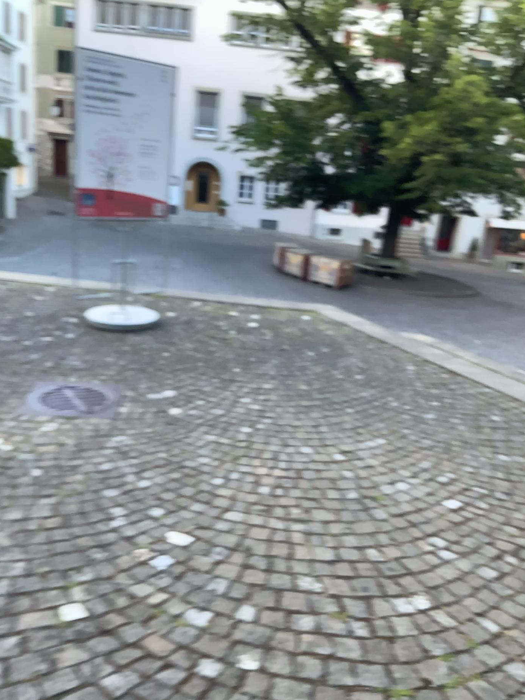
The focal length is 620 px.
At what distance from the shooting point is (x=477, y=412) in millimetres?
4236

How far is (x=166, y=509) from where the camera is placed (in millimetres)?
2635

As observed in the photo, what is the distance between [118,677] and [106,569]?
0.52 metres

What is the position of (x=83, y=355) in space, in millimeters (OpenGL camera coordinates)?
(-1365, -40, -4706)

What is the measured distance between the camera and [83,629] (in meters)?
1.86

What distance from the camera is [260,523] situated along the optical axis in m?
2.58

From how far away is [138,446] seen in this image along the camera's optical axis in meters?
3.27

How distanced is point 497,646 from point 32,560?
1.59 meters

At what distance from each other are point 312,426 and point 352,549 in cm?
133

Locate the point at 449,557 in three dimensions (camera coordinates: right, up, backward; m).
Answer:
(0.74, -0.82, -2.45)

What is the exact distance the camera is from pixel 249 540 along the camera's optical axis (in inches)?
96.1

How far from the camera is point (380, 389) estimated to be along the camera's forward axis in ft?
14.8

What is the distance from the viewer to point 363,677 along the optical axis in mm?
1780

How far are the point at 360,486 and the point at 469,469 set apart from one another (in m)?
0.70

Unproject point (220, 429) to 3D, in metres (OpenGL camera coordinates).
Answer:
(-0.24, -0.46, -3.59)

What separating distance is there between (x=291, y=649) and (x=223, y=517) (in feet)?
2.65

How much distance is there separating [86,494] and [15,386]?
159 centimetres

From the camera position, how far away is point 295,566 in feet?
7.52
